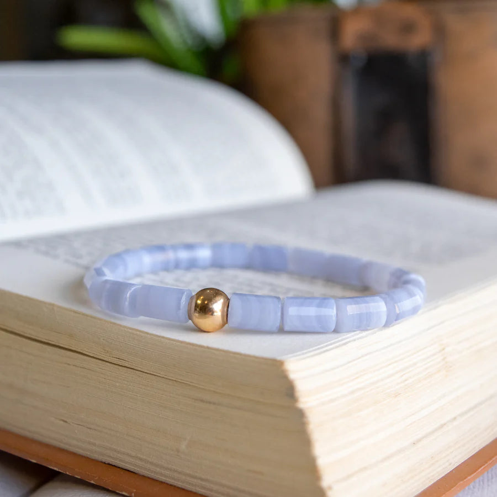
- the bracelet at column 255, row 306 tip-to-tip length: 6.0cm
